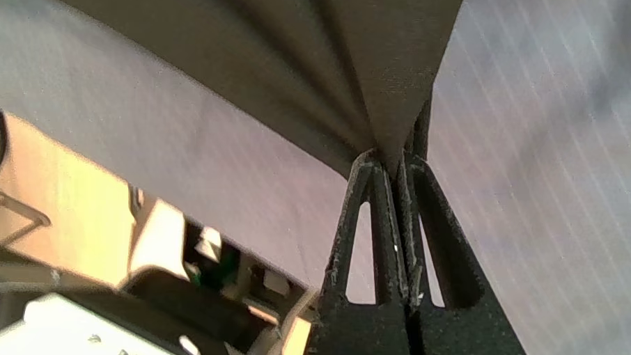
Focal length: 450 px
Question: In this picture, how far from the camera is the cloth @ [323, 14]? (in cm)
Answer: 13.2 cm

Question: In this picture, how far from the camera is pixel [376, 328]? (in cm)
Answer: 7.6 cm

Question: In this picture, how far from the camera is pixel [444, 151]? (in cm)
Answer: 15.7 cm

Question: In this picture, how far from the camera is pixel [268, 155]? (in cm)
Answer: 20.0 cm

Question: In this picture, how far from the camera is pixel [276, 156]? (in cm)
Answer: 19.8 cm

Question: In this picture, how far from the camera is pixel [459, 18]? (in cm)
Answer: 12.3 cm

